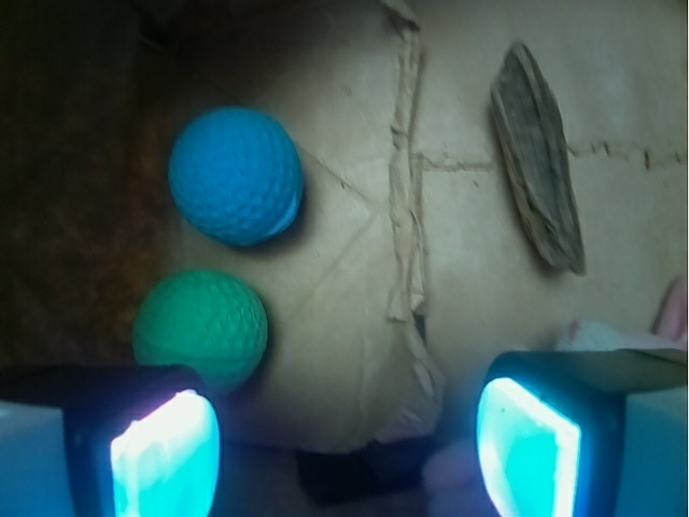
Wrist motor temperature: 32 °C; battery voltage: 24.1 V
Q: what depth is the spot at <97, 259> at
(in centimeters) Round it. Digits only.
A: 12
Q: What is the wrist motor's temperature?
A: 32 °C
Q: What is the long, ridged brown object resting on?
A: It is resting on a piece of brown cardboard.
Q: is the green ball at <200, 326> closer than 5 centimeters to the camera
A: no
Q: If I'm looking through this camera, how far away is the blue ball at <234, 173> (centimeters)? Round it. Digits only.
A: 10
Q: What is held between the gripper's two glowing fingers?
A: Nothing, the gripper is empty.
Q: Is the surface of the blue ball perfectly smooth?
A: No, it's dimpled.
Q: Measure the straight-line distance from the blue ball at <234, 173> to the green ball at <200, 326>. (in centimeters) Round it. Digits only.
A: 4
